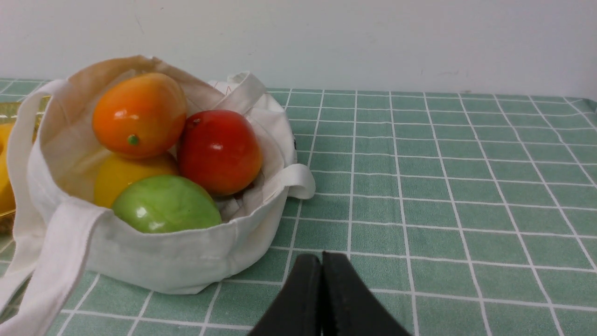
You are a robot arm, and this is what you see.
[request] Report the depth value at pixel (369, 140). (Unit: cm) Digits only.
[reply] 46.1
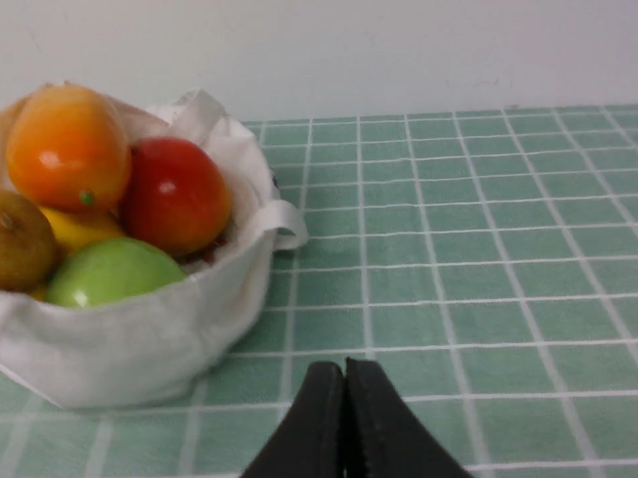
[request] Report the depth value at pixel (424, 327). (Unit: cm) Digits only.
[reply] 34.6
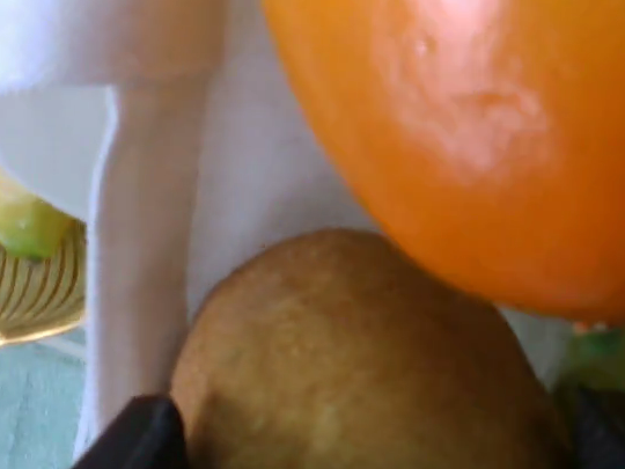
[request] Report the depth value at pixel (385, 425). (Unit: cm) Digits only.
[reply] 9.4
